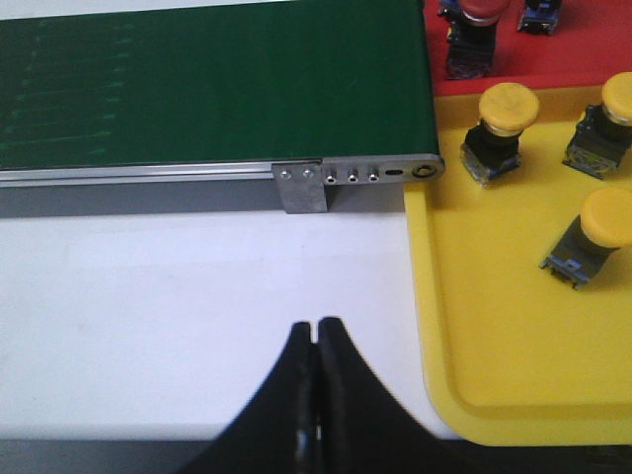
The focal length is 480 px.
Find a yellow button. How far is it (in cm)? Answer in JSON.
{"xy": [606, 207], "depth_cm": 27.4}
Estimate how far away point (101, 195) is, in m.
0.412
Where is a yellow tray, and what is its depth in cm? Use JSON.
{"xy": [527, 355], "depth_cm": 31.7}
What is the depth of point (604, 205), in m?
0.275
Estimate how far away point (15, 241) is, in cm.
40.0
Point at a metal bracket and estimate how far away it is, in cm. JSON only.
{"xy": [299, 180], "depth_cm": 33.6}
